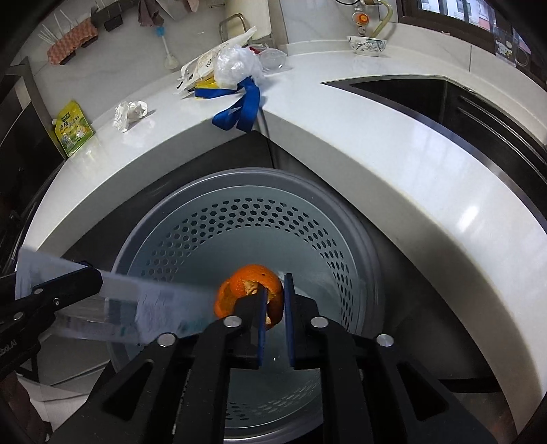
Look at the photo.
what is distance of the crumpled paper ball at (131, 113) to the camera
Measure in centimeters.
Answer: 26.0 cm
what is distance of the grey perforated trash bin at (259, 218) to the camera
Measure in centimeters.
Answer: 26.9 cm
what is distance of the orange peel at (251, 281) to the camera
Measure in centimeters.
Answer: 11.0 cm
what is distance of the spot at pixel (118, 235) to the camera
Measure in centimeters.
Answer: 22.0 cm
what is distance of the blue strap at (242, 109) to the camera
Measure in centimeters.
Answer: 16.9 cm
